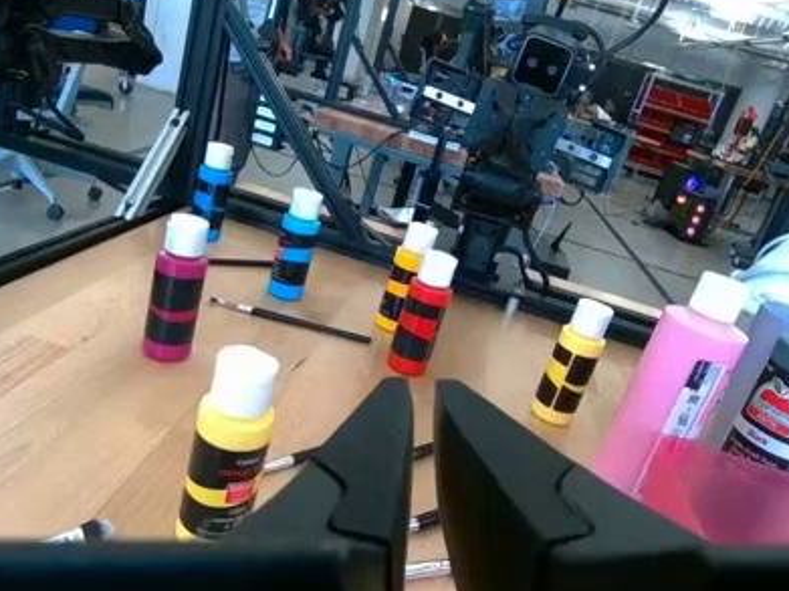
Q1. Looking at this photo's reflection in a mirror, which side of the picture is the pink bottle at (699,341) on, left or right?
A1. left

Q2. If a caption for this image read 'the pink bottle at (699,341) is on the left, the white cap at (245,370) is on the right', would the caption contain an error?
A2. yes

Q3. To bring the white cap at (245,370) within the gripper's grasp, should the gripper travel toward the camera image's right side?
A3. no

